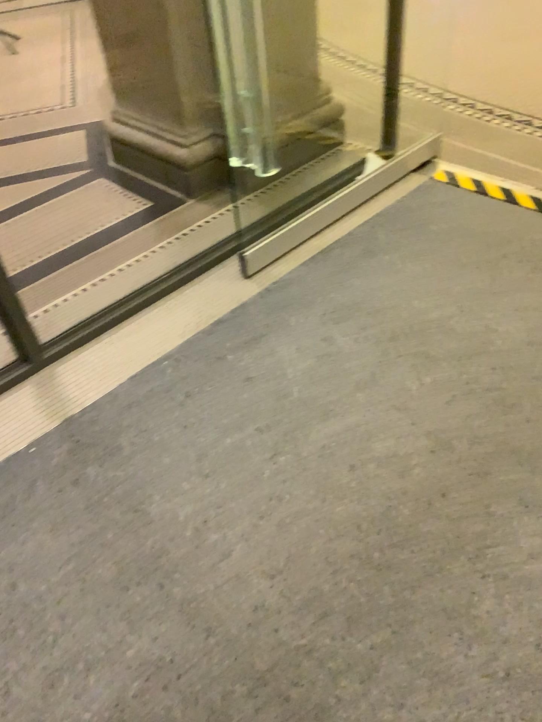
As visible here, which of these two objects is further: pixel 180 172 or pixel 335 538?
pixel 180 172

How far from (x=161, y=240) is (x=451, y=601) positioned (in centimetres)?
192

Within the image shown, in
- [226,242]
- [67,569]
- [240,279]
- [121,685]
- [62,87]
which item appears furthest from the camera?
[62,87]

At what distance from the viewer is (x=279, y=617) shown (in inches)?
53.0

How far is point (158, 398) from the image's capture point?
6.23 ft

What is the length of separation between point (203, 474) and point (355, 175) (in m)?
1.81

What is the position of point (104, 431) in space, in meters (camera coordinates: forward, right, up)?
(1.81, -0.50, -0.24)

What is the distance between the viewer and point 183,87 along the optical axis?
2.72m

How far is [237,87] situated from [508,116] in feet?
5.43

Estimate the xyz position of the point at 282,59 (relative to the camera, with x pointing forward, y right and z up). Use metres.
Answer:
(4.33, 0.09, 2.14)

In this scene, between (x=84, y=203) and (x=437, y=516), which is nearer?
(x=437, y=516)

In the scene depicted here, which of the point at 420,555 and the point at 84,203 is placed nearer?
the point at 420,555

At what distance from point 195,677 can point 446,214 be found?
2055 mm

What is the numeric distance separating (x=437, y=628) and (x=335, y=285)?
130 centimetres

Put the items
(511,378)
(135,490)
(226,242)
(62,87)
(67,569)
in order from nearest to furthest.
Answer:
1. (67,569)
2. (135,490)
3. (511,378)
4. (226,242)
5. (62,87)

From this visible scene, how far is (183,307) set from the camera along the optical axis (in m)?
2.24

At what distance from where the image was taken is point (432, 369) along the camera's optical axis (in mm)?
1886

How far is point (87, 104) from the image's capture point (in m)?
4.05

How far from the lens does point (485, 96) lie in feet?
11.7

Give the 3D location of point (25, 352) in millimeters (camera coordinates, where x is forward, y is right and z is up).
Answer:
(2059, -842, 3)

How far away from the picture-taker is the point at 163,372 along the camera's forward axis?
199 cm

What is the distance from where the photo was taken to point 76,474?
5.57 ft

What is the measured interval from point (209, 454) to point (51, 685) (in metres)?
0.67
